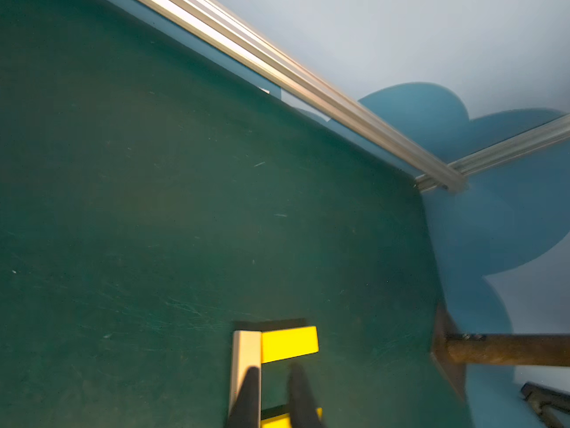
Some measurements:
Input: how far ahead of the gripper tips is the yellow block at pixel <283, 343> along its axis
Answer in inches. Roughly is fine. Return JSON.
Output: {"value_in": 7}
